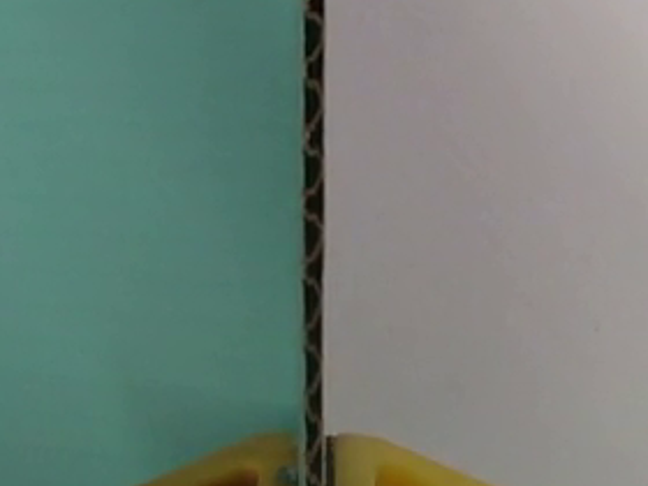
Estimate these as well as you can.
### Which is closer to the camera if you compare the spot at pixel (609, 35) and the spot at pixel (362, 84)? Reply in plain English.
Between the spot at pixel (609, 35) and the spot at pixel (362, 84), the lens is nearest to the spot at pixel (362, 84).

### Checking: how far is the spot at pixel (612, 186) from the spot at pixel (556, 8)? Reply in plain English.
The direct distance between the spot at pixel (612, 186) and the spot at pixel (556, 8) works out to 5.2 centimetres.

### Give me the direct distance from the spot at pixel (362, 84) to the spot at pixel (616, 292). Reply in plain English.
The distance of the spot at pixel (362, 84) from the spot at pixel (616, 292) is about 8.1 centimetres.

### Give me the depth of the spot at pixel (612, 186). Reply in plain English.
In camera coordinates, the spot at pixel (612, 186) has a depth of 23.4 centimetres.

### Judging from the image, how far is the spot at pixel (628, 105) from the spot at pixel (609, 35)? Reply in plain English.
From the spot at pixel (628, 105) to the spot at pixel (609, 35) it is 2.1 centimetres.

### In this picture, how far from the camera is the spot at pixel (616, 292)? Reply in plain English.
Measured from the camera, the spot at pixel (616, 292) is 22.5 centimetres away.

